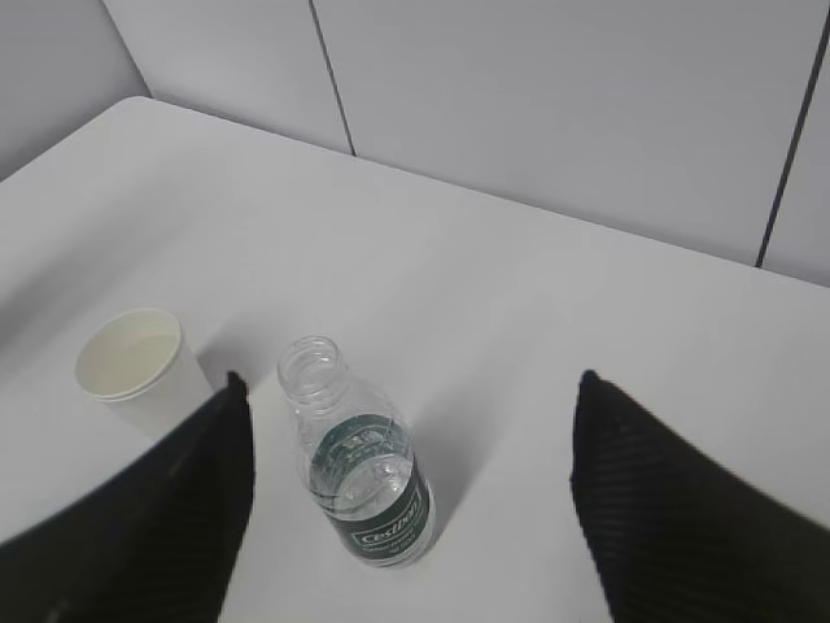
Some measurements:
The gap between the jaw tips and the bottle is about 20.1 centimeters.
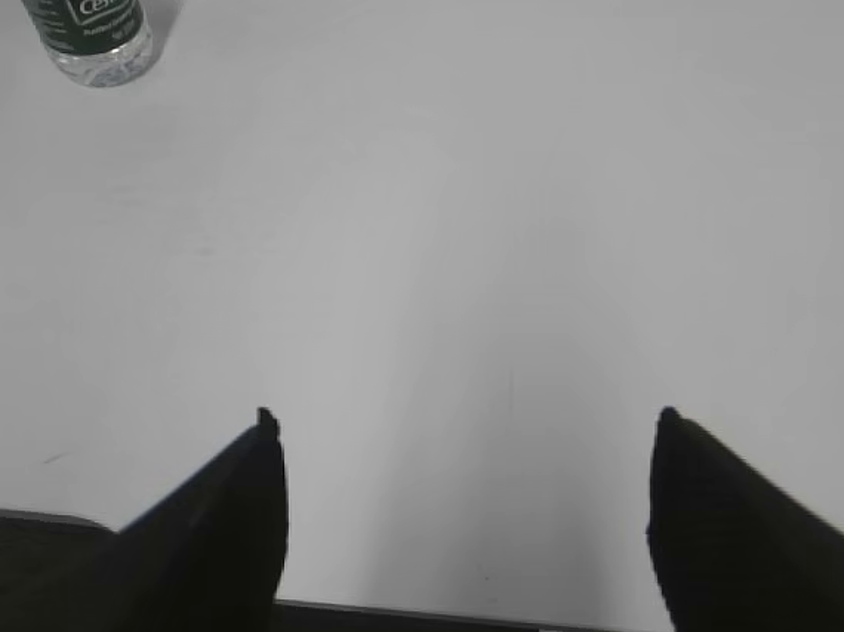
The gap between the jaw tips and the bottle is about 37.2 centimeters.
